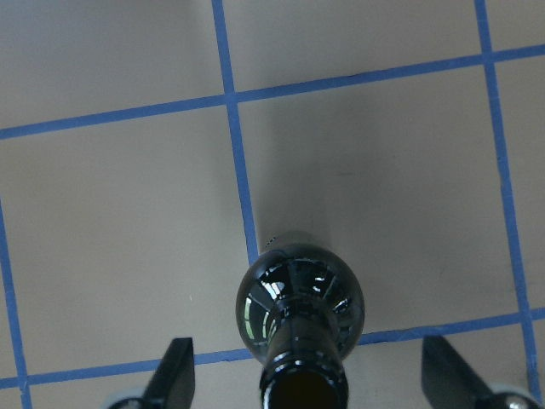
Determine the additional camera distance of the surface at column 507, row 178 over the surface at column 437, row 339.
1: 10.7 centimetres
2: 46.3 centimetres
3: 22.3 centimetres
3

Which one is farther, camera-wise: the surface at column 306, row 354 or the surface at column 274, row 322?
1: the surface at column 306, row 354
2: the surface at column 274, row 322
2

How far from the camera would you say the surface at column 20, row 22 is?
1: 68.1 centimetres
2: 123.5 centimetres
3: 20.7 centimetres
4: 37.5 centimetres
4

How far from the surface at column 306, row 354 is the surface at column 507, row 178?
1: 51.5 centimetres
2: 32.1 centimetres
2

